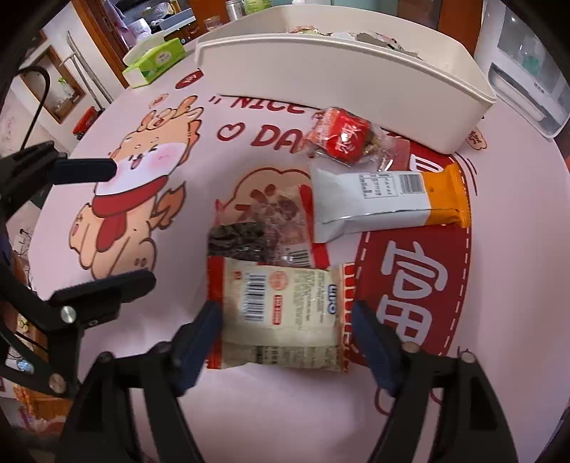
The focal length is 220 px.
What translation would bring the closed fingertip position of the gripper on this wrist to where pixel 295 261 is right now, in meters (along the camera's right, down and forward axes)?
(0.005, -0.026, 0.014)

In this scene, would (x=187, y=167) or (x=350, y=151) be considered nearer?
(x=350, y=151)

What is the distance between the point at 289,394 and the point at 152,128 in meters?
0.339

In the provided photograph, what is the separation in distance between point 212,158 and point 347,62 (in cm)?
14.8

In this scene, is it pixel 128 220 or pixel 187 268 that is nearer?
pixel 187 268

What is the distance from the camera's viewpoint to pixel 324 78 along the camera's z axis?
0.148 meters

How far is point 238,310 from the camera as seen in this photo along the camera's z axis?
0.113 m

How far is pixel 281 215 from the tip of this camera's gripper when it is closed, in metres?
0.064

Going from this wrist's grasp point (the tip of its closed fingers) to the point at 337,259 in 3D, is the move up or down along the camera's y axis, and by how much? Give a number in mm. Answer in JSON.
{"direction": "up", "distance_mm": 27}

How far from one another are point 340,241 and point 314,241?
2.0cm

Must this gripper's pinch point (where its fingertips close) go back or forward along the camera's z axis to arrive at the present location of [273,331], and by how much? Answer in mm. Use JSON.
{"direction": "back", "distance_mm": 19}

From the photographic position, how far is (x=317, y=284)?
0.117 m

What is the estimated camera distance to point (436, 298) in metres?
0.123

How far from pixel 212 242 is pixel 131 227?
0.113 m

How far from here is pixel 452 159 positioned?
0.156 metres

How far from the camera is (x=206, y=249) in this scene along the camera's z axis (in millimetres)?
156

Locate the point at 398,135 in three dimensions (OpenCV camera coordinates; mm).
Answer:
(108, -106, 170)

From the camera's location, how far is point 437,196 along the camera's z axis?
124mm

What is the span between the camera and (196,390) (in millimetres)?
123

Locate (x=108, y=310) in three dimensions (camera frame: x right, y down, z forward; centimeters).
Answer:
(-7.5, 2.8, 6.7)

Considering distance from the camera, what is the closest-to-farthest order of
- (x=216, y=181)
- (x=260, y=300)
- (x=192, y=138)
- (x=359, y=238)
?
(x=260, y=300)
(x=359, y=238)
(x=216, y=181)
(x=192, y=138)

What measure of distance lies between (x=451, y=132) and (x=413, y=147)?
44 millimetres

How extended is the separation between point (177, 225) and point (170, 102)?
0.237m

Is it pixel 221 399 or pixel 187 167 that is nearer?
pixel 221 399

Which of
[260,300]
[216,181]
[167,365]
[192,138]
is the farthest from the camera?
[192,138]

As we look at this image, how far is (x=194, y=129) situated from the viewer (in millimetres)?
208

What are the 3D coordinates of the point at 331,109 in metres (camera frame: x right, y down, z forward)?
(0.036, -0.108, 0.146)
